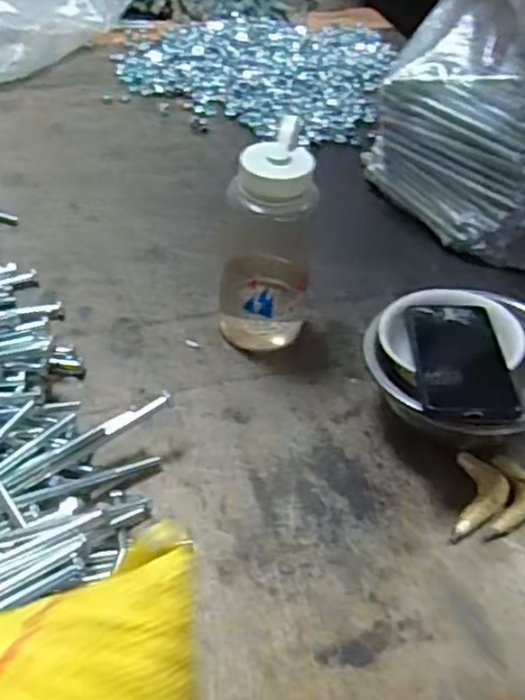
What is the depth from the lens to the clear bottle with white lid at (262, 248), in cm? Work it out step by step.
Edges: (285, 115), (268, 353)
True span parallel to the image plane ≈ 23.8 cm
Apparent span = √((285 − 268)² + (353 − 115)²) = 239 px
Focal length ≈ 680 px
Distance from the camera = focal length × true span / apparent span = 680 × 23.8 / 239 = 67.7 cm
